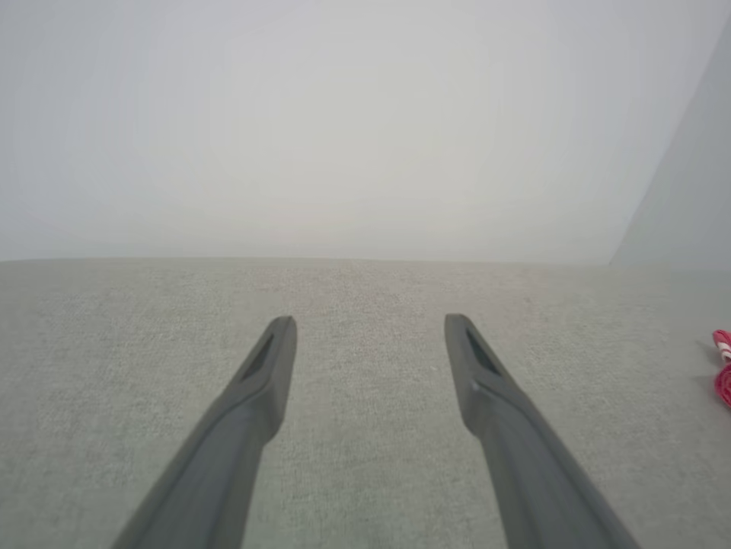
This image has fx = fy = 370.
From where the camera sits, does the spot at (x=104, y=414) lie nearer than the spot at (x=279, y=219)? (yes/no)
Answer: Yes
what depth is the spot at (x=713, y=338) at
(Unit: m) No need to be exact.
Answer: 0.29
The spot at (x=649, y=123) is how far from the camera? (Unit: m) No need to be exact.
Answer: 0.58
Which is farther from the spot the photo was taken from, the spot at (x=339, y=51) or the spot at (x=551, y=192)?
Answer: spot at (x=551, y=192)
Is the gap between the camera and the spot at (x=670, y=347) smaller than 0.1 meters? (yes/no)
Answer: No
Estimate, in the real 3D scene, the distance from the spot at (x=104, y=414) to the spot at (x=279, y=219). (Unit: m) No need to be exact.
Answer: 0.40
